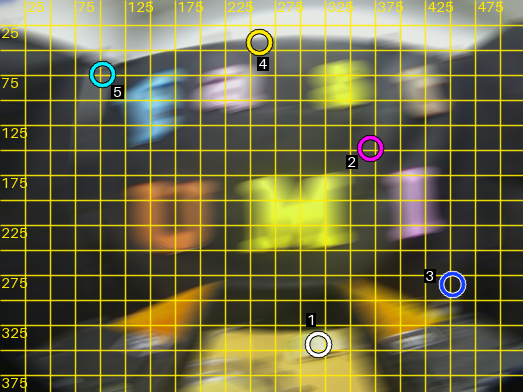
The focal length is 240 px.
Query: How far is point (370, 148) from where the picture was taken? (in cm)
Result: about 74.4 centimetres
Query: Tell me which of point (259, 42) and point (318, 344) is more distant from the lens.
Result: point (259, 42)
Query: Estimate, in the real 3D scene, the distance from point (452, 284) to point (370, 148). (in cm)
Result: about 76.6 centimetres
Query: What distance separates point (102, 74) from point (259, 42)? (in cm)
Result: about 76.3 centimetres
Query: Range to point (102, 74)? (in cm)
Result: about 78.0 centimetres
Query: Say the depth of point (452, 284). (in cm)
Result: about 68.3 centimetres
